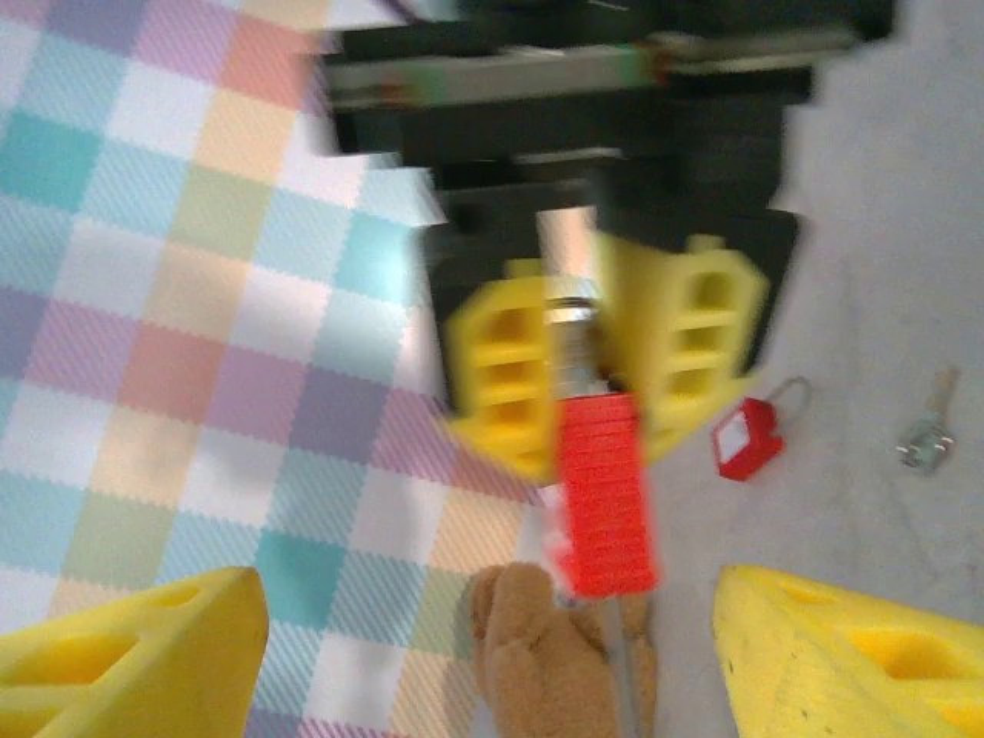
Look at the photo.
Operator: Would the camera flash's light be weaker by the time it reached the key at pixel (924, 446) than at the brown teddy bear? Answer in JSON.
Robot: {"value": "no"}
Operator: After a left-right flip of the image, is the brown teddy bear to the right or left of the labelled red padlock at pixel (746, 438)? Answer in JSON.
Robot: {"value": "right"}
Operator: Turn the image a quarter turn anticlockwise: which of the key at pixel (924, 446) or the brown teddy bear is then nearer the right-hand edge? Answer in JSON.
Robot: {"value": "the brown teddy bear"}
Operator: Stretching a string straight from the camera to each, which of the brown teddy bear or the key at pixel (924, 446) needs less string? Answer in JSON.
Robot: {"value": "the key"}
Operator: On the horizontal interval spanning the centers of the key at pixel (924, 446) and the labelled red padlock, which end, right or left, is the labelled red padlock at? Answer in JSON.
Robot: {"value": "left"}
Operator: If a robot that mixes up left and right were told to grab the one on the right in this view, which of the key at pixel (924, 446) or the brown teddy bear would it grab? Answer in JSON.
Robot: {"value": "the brown teddy bear"}
